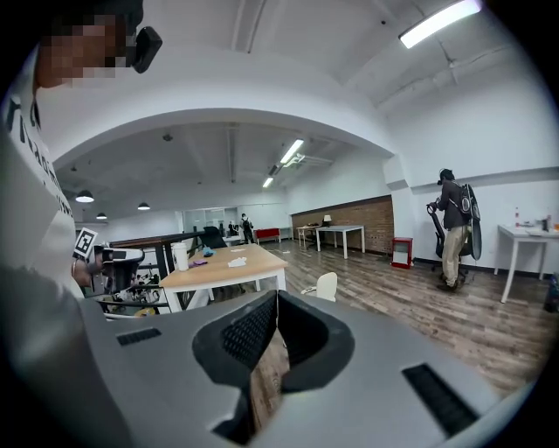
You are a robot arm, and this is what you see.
Operator: Check if point (296, 257) is closer to camera than point (175, 246). True or false?
Robot: false
Operator: Check if point (182, 148) is closer to camera than point (391, 209). True or false?
Robot: false
Operator: Check if point (339, 259) is closer to camera than point (322, 245). True or false?
Robot: true
Operator: Find the distance between point (322, 245) and point (296, 257). Reply in plain English.
Robot: I'd say 1.71 m.
Operator: Estimate the camera's range to point (345, 276). Reply in plain English.
Robot: Looks like 2.11 m.
Operator: How far is point (339, 259) away from point (345, 276)? Reply in plain English.
Robot: It comes to 1.00 m.
